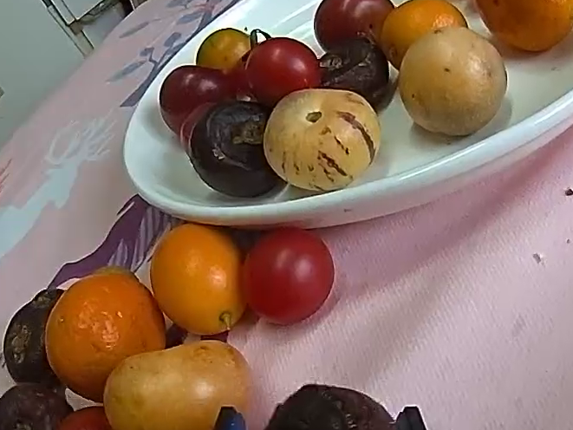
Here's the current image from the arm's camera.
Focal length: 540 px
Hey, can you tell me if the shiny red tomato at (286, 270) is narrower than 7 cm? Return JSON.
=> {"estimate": true}
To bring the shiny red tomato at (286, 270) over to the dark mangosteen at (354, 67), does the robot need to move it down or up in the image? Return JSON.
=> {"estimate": "up"}
